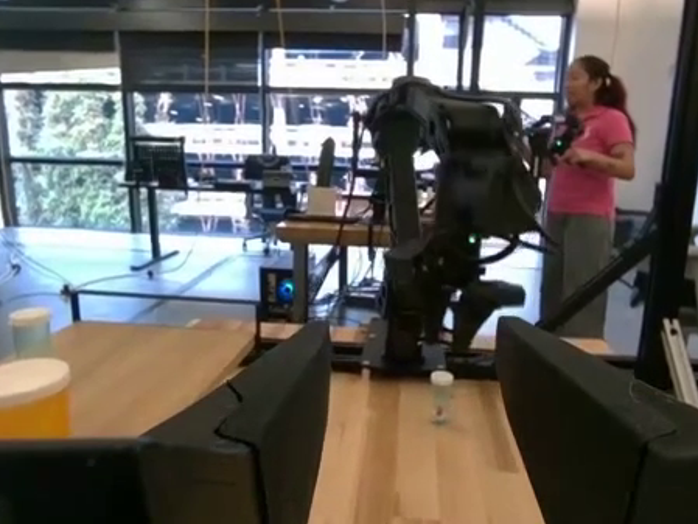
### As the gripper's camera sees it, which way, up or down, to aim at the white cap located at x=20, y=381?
To line up on the white cap located at x=20, y=381, the camera view shows the gripper should go down.

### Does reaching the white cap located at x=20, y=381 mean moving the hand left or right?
Measured against the claw, the white cap located at x=20, y=381 lies left.

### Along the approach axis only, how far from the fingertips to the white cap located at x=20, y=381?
Measured along the approach axis, the fingertips are short of the white cap located at x=20, y=381 by 4.8 inches.

